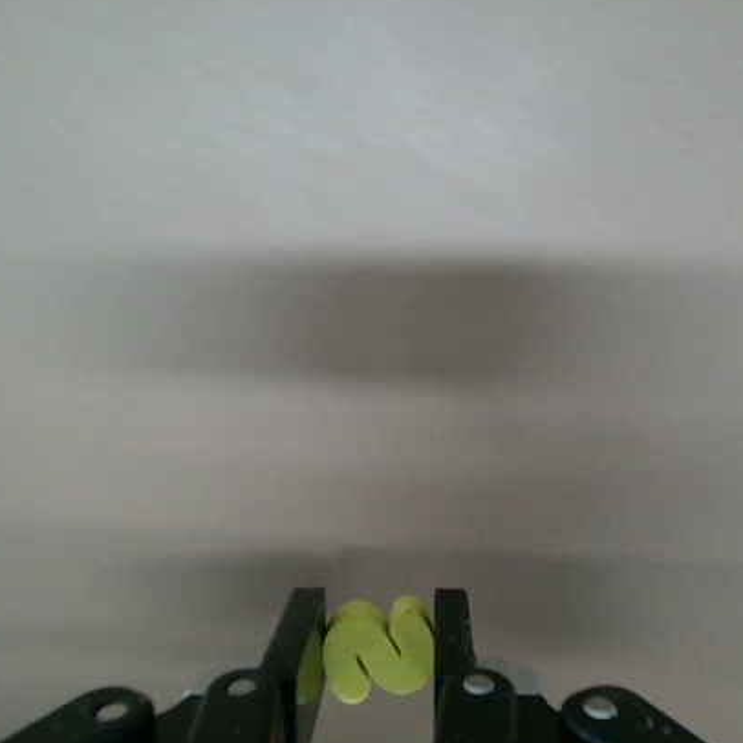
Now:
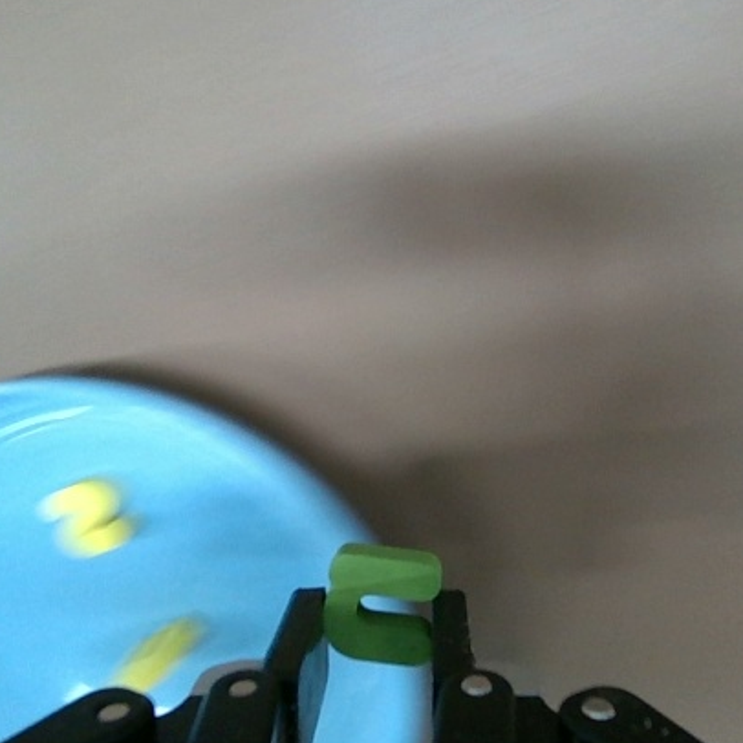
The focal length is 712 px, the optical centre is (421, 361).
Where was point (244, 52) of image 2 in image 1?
out of view
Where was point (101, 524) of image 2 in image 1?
out of view
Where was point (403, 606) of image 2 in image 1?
moved
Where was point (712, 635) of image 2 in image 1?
out of view
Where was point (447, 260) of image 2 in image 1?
out of view
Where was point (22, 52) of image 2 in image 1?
out of view
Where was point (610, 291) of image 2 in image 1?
[9, 415]
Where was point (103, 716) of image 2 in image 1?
on the gripper
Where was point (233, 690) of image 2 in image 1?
on the gripper
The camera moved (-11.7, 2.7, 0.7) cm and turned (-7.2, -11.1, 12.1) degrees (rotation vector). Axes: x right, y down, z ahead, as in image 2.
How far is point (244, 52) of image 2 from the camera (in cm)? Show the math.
Same point in image 1: out of view, so can't triangulate
Estimated depth ≈ 18.2 cm
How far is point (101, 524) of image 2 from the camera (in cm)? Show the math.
Same point in image 1: out of view, so can't triangulate
Estimated depth ≈ 22.4 cm
